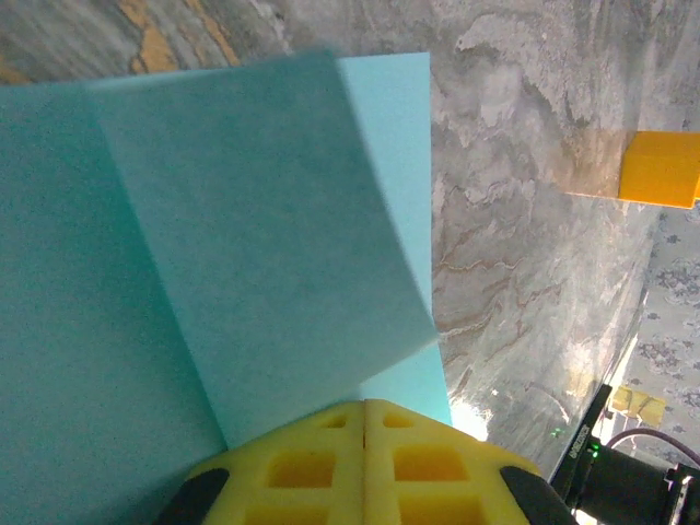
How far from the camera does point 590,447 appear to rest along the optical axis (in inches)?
14.88

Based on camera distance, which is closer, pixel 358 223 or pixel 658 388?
pixel 358 223

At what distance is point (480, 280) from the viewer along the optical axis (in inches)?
5.25

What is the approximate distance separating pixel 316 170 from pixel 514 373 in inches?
5.96

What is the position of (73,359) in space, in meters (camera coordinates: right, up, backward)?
(-0.033, -0.011, -0.050)

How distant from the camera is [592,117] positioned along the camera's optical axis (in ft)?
0.607

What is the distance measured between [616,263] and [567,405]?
0.114 m

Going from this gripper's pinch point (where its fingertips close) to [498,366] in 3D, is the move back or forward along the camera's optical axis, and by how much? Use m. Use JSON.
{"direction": "forward", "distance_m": 0.074}

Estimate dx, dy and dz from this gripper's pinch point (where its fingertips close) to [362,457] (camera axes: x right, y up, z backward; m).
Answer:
(0.000, 0.005, 0.027)

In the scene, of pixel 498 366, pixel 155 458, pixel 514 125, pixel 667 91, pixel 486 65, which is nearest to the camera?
pixel 155 458

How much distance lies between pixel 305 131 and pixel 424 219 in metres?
0.041

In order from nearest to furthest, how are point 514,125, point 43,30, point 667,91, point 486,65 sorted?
point 43,30 < point 486,65 < point 514,125 < point 667,91

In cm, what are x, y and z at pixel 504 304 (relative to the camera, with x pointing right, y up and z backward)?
(5.4, -1.5, -15.5)

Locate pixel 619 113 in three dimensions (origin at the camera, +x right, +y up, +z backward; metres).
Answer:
(0.138, 0.078, -0.221)

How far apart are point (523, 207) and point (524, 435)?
143 mm

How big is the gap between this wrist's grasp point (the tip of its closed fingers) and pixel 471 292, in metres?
0.057

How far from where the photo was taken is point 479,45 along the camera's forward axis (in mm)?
100

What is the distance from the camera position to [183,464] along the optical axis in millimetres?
65

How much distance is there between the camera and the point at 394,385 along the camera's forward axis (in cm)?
10.5

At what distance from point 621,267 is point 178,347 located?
381 millimetres

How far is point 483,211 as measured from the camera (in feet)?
0.405

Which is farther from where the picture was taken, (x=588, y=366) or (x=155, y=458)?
(x=588, y=366)

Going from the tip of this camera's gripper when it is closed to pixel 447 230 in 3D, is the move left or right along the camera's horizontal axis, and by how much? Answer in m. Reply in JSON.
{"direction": "right", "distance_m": 0.022}

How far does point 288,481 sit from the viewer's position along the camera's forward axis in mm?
70

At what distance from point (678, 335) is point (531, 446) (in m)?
0.485

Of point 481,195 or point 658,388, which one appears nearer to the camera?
point 481,195

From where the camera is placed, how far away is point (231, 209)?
6.2 cm
